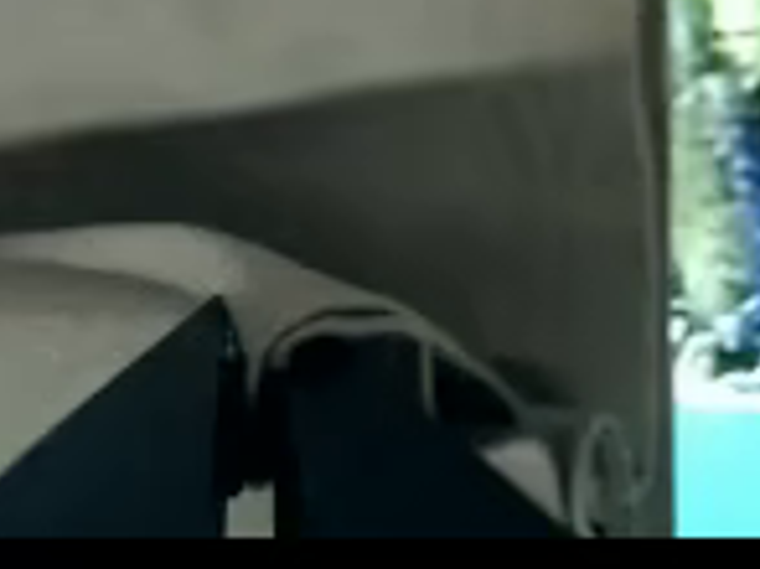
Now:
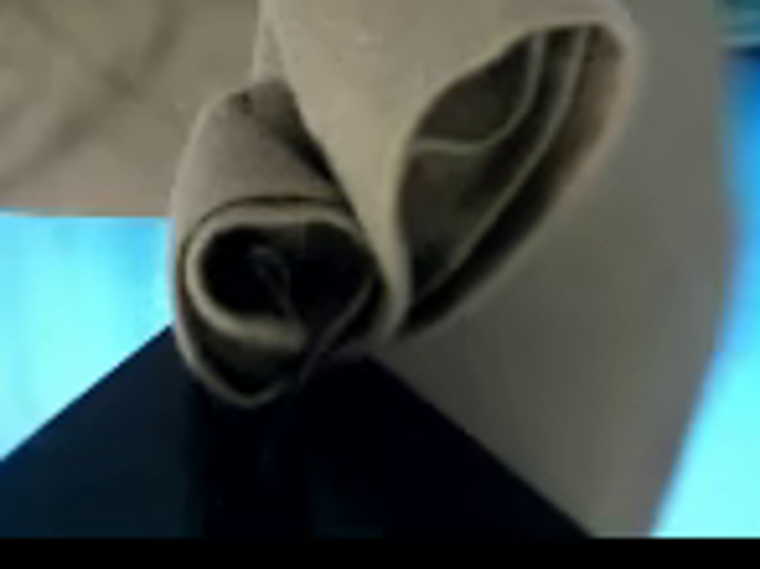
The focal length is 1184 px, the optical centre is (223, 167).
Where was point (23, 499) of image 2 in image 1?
on the gripper
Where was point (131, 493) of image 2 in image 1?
on the gripper
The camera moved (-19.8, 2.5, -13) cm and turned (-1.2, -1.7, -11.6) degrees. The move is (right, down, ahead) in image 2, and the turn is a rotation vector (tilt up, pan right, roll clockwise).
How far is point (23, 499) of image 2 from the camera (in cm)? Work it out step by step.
Same point in image 1: it moves with the camera, so can't triangulate
Estimated depth ≈ 10.5 cm
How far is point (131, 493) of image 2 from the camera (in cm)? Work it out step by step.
Same point in image 1: it moves with the camera, so can't triangulate
Estimated depth ≈ 10.6 cm
